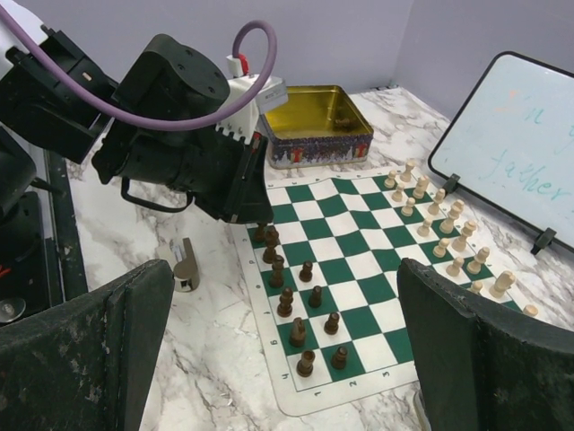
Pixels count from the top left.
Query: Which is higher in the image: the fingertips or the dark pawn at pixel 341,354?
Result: The fingertips
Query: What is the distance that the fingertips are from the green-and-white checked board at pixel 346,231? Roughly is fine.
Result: Approximately 0.39 m
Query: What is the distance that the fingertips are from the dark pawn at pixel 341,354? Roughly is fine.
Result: Approximately 0.26 m
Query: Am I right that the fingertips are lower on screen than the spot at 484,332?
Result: No
